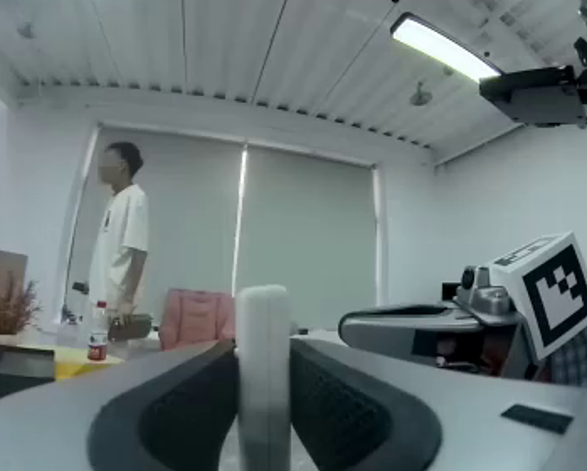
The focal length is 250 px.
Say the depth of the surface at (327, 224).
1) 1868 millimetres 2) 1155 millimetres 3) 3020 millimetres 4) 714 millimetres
3)
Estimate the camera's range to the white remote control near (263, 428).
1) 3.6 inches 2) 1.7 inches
1)
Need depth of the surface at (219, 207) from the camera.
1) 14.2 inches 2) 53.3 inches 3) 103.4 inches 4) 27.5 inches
3)
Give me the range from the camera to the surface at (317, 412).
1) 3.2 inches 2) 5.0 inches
1)
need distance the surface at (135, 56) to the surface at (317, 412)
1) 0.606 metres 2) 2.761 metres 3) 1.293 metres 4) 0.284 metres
2)
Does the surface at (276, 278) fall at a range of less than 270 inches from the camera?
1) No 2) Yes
2)
